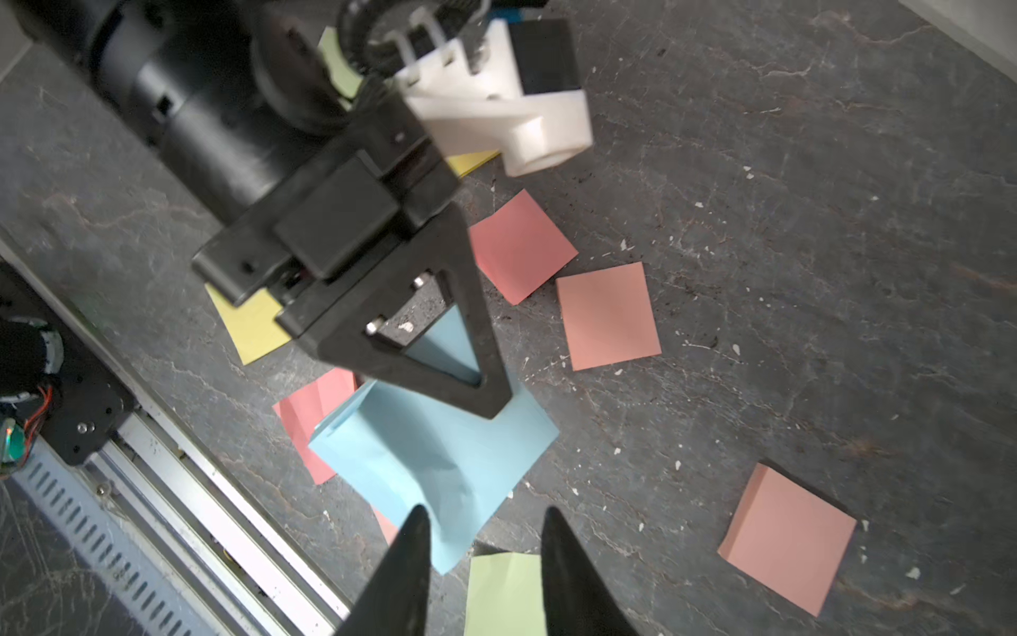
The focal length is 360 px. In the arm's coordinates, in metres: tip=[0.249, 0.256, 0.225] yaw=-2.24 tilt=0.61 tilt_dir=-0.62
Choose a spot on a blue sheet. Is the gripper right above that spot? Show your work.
Blue sheet: at (415, 451)
Where the gripper would land: (498, 419)
Gap right in the picture ≈ -0.033 m
Gap up in the picture ≈ 0.007 m, ignoring height (the point only appears below the landing spot because of the viewpoint)
Picture right, in the arm's axes = (cos(yaw), sin(yaw)) = (cos(-2.24), sin(-2.24)) = (-0.620, -0.784)
Picture up, in the arm's axes = (-sin(yaw), cos(yaw)) = (0.784, -0.620)
Move = gap right × picture right + gap up × picture up = -0.033 × (-0.620, -0.784) + 0.007 × (0.784, -0.620) = (0.026, 0.022) m
New position = tip + move = (0.249, 0.256) + (0.026, 0.022) = (0.275, 0.278) m
Length of the move = √(0.026² + 0.022²) = 0.034 m
Lined up (within 0.02 m)? 0.034 ≥ 0.02, so no
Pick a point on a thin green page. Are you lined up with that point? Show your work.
Thin green page: at (503, 592)
Where the gripper would land: (498, 419)
Gap right in the picture ≈ 0.005 m
Gap up in the picture ≈ -0.131 m
Picture right, in the arm's axes = (cos(yaw), sin(yaw)) = (cos(-2.24), sin(-2.24)) = (-0.620, -0.784)
Picture up, in the arm's axes = (-sin(yaw), cos(yaw)) = (0.784, -0.620)
Move = gap right × picture right + gap up × picture up = 0.005 × (-0.620, -0.784) + (-0.131) × (0.784, -0.620) = (-0.106, 0.077) m
New position = tip + move = (0.249, 0.256) + (-0.106, 0.077) = (0.143, 0.333) m
Length of the move = √((-0.106)² + 0.077²) = 0.131 m
Lined up (within 0.02 m)? 0.131 ≥ 0.02, so no
